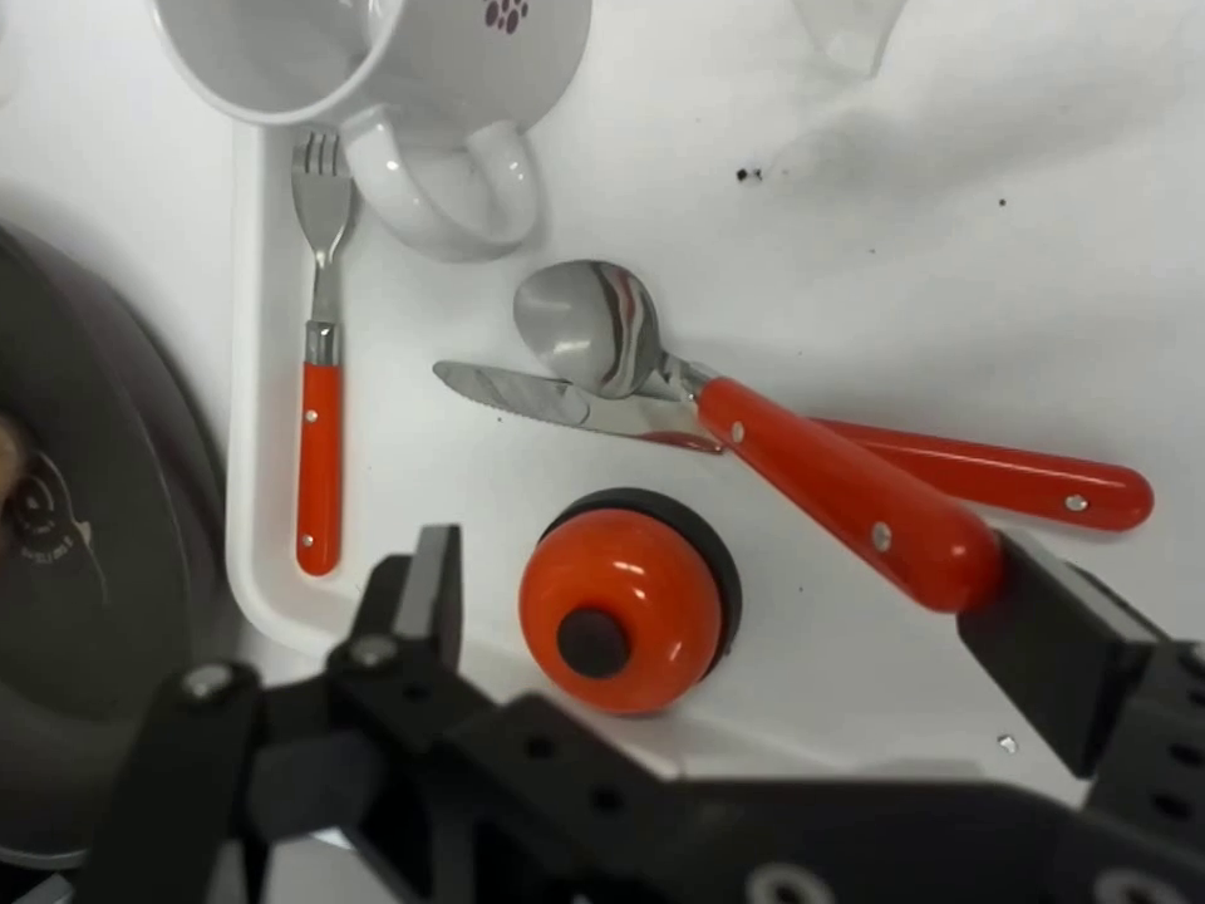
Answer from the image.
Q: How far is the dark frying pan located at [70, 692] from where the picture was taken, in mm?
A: 472 millimeters
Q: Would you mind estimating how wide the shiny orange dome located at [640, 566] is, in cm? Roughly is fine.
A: 6 centimeters
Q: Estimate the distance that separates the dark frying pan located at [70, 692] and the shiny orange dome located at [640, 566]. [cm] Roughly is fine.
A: 35 centimeters
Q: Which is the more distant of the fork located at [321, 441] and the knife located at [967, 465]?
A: the fork
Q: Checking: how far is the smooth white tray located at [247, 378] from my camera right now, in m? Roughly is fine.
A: 0.35 meters
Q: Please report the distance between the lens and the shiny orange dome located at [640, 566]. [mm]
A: 271 millimeters
